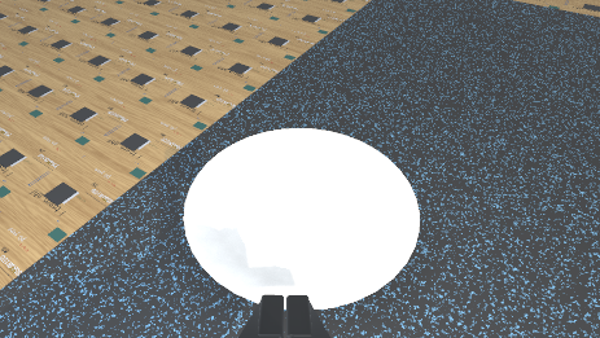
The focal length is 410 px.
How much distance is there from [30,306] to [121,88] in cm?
167.4

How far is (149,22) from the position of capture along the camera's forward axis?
2.295 metres

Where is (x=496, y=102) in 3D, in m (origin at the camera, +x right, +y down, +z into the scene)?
(0.247, -0.084, 0.527)

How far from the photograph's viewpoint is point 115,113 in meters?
1.676

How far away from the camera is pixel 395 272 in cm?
32.4

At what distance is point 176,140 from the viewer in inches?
61.21

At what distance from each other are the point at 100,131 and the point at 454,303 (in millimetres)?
1582

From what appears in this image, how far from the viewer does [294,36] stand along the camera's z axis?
2170 millimetres

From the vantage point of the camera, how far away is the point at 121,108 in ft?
5.585

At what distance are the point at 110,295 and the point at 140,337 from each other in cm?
4.8

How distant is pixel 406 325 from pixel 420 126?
25.2 centimetres

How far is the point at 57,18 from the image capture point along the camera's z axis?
233.4 cm

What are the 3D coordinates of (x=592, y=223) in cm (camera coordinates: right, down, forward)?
(26.9, 5.0, 39.2)

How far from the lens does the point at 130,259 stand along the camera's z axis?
353 mm
